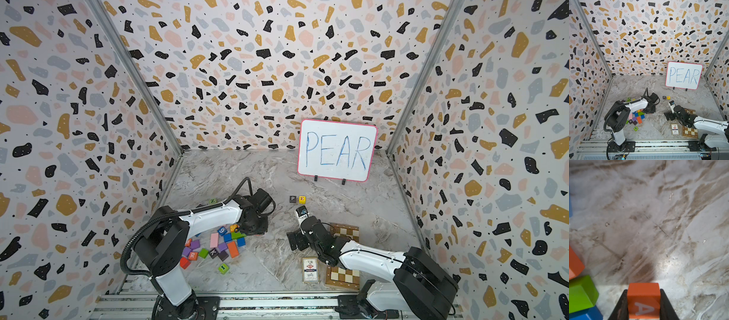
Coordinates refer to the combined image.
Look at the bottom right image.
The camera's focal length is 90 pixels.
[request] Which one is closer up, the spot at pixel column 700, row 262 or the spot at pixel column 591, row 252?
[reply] The spot at pixel column 591, row 252 is the nearer one.
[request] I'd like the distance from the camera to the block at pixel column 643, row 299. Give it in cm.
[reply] Maybe 7.9 cm.
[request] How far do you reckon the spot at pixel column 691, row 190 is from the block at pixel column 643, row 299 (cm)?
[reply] About 10.4 cm apart.
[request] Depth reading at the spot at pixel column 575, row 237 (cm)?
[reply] Around 8.3 cm.
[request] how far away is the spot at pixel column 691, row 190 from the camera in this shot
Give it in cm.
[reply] 8.7 cm or so.
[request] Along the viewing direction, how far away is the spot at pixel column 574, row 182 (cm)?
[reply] About 7.2 cm from the camera.
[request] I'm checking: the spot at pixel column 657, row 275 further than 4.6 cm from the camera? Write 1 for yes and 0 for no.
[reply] 1
